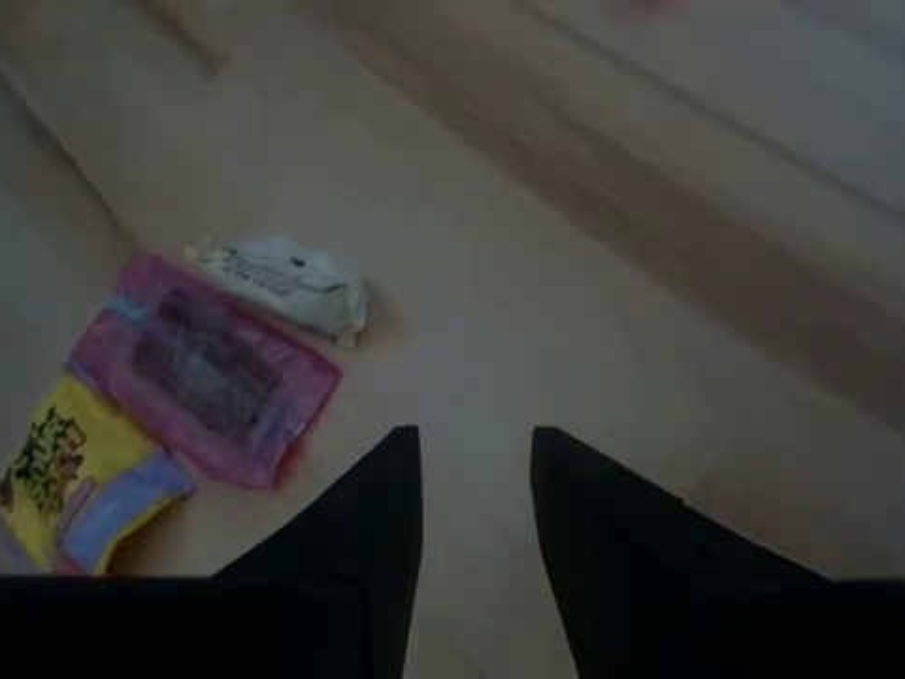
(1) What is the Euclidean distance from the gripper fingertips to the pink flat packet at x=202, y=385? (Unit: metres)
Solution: 0.140
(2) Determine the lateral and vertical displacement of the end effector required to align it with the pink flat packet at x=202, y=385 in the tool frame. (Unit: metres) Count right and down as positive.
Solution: (-0.089, +0.034)
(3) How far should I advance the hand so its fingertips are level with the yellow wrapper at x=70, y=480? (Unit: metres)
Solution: 0.084
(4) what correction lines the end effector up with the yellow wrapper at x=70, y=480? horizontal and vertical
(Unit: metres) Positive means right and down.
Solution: (-0.132, +0.061)
